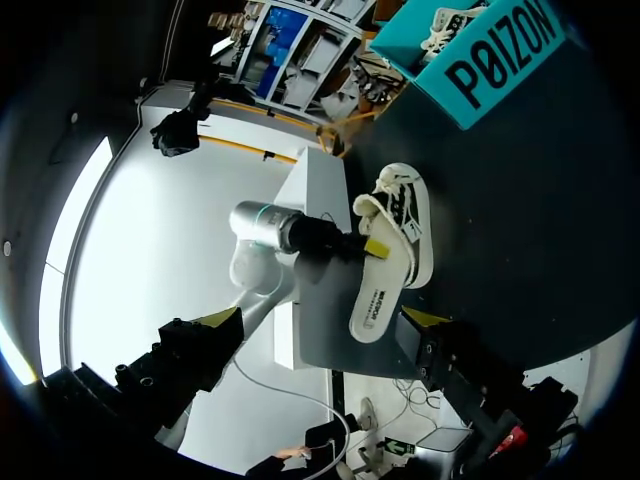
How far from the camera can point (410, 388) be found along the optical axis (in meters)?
0.983

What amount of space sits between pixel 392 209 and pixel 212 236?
1547mm

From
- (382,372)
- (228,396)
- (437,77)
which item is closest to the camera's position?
(437,77)

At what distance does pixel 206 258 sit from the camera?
1.454 metres

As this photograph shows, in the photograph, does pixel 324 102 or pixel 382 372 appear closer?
pixel 382 372

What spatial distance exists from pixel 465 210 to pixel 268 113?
206.5cm

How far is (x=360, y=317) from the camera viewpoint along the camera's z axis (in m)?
0.304

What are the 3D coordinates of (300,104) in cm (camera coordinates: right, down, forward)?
(-24.0, -152.3, 207.3)

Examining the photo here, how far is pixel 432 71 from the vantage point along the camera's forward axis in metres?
0.200

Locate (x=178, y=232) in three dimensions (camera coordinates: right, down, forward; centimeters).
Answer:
(-113.2, -4.0, 140.2)

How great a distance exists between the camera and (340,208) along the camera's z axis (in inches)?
23.83

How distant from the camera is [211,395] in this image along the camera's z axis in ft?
3.551

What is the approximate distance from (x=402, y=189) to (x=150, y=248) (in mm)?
1728

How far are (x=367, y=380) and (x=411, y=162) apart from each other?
1563mm

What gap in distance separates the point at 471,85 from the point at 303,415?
2134 millimetres

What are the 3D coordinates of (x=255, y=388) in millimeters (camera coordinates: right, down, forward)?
(-510, 1169, 1272)

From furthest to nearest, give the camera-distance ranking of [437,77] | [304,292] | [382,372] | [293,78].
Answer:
[293,78], [304,292], [382,372], [437,77]

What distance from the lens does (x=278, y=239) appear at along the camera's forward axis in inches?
16.17

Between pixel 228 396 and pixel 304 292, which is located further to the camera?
pixel 228 396

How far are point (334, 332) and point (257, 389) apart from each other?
4.147ft

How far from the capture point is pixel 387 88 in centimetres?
139.4

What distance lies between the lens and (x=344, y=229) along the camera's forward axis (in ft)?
1.903

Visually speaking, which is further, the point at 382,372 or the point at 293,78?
the point at 293,78
